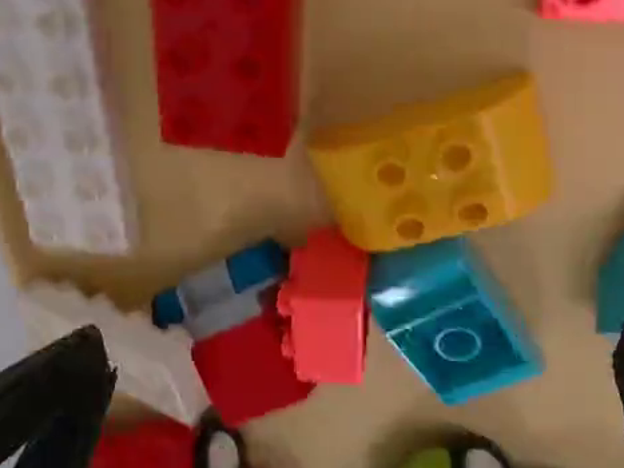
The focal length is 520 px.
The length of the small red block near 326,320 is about two inches.
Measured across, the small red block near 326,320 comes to one inch.
